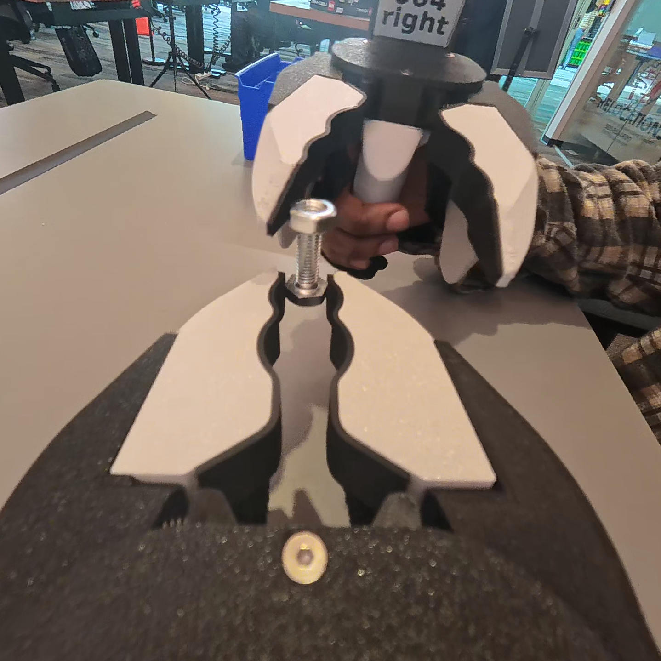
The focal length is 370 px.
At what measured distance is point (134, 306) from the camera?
0.879 ft

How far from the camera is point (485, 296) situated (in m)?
0.359

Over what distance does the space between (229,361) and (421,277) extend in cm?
30.5

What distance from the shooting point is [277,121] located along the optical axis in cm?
12.4

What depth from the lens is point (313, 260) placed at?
11.6cm

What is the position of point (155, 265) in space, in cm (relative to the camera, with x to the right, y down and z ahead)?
(-15.0, -5.7, 30.4)

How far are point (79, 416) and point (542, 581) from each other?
8.2 centimetres

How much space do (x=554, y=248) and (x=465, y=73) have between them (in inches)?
9.01

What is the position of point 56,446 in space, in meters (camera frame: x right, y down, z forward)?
(-0.050, 0.020, 0.066)

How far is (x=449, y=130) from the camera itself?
13.8cm

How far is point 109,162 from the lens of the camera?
0.420 metres

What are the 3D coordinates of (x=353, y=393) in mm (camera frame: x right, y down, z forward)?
(4, 13, 81)

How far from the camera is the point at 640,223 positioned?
1.102 feet

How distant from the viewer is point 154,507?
0.059 metres

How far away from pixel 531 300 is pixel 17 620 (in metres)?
0.401

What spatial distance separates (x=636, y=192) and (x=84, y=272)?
0.474 metres

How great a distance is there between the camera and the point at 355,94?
146 millimetres
